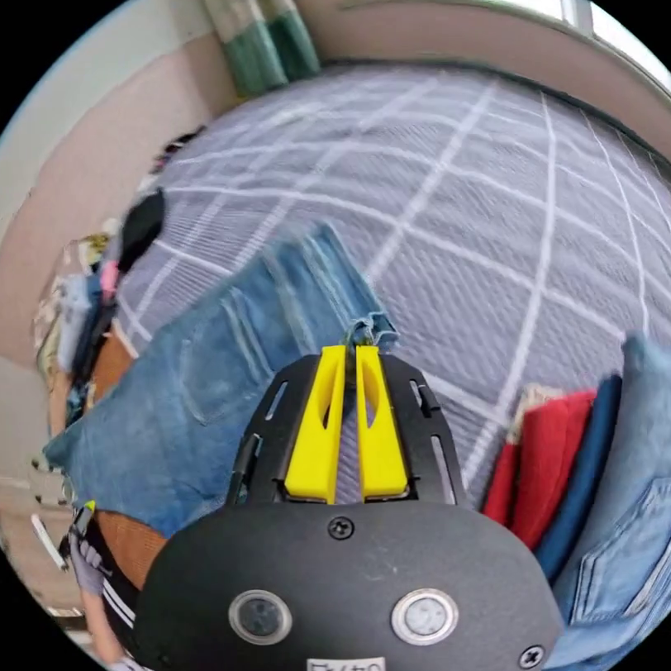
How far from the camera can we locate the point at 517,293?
255 mm

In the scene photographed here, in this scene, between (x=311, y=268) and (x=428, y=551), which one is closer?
(x=428, y=551)

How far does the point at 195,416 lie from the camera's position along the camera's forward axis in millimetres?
303

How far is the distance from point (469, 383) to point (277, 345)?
0.25 m

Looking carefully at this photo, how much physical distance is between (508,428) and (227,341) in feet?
1.30

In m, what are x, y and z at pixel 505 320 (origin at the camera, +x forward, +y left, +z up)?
(0.250, -0.219, 0.024)

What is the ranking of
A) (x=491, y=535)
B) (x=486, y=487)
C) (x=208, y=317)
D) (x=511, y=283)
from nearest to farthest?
(x=491, y=535)
(x=486, y=487)
(x=511, y=283)
(x=208, y=317)

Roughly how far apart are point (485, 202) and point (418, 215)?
128mm

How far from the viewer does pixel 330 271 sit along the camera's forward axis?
1.052 feet

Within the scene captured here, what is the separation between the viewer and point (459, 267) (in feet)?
0.95

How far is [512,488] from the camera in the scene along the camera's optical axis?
6.56 inches

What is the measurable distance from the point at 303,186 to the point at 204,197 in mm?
332

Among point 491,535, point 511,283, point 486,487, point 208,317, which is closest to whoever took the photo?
point 491,535

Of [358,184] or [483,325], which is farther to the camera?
[358,184]

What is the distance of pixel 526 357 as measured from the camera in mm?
224

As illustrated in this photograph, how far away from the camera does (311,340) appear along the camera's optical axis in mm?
291

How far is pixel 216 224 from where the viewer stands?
1.498 feet

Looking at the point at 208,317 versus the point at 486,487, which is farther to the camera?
the point at 208,317

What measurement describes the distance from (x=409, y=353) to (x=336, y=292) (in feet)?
0.41

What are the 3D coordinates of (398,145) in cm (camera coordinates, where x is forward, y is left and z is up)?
(39.4, -12.3, 41.1)

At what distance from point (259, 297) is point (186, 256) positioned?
280mm

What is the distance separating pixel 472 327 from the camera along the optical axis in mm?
261

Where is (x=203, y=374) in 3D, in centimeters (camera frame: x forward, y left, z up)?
(33.1, 20.8, -5.8)
